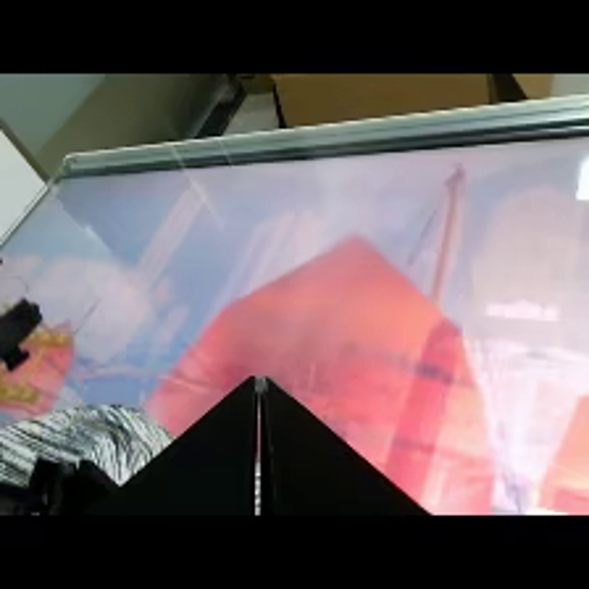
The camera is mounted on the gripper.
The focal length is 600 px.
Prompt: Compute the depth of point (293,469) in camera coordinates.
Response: Approximately 10.6 centimetres.

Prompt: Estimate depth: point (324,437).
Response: Approximately 11.5 centimetres.

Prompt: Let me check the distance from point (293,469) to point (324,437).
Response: Approximately 1.2 centimetres.

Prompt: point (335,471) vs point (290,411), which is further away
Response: Point (290,411).

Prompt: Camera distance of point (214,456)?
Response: Approximately 10.8 centimetres.

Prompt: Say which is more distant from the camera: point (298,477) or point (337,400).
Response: Point (337,400).

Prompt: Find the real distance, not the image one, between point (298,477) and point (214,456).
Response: Approximately 1.6 centimetres.

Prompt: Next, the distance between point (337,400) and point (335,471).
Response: Approximately 55.5 centimetres.

